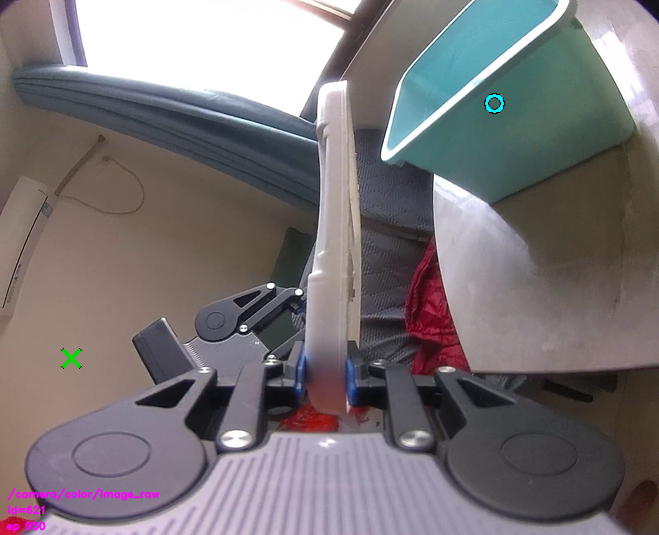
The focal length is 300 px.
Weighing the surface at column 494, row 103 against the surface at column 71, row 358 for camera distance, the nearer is the surface at column 494, row 103.
